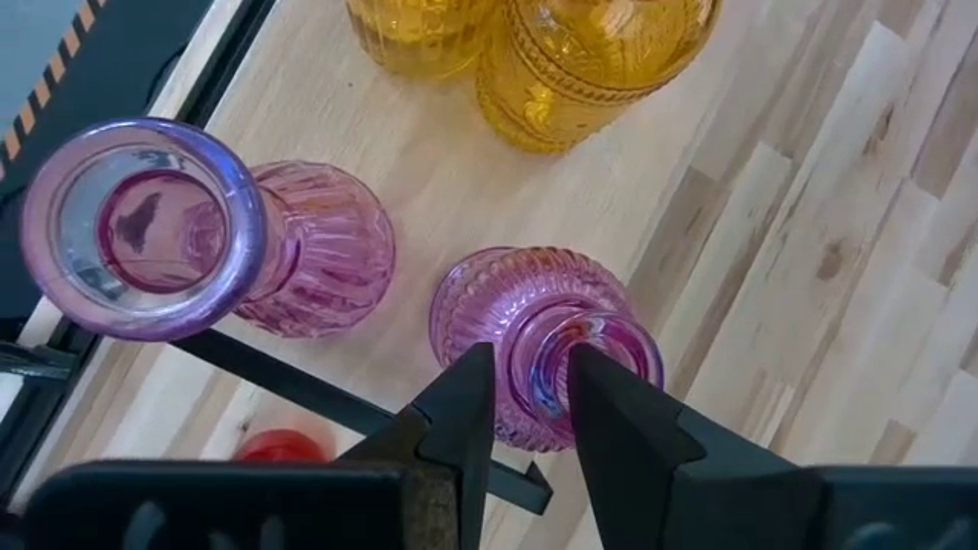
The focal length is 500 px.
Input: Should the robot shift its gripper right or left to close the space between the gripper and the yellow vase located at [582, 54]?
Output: Right
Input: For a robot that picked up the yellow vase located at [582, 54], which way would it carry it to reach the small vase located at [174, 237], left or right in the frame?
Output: Left
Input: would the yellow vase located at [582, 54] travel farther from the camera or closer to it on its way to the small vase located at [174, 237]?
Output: Closer
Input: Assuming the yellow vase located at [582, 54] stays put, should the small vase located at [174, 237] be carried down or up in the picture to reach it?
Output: Up
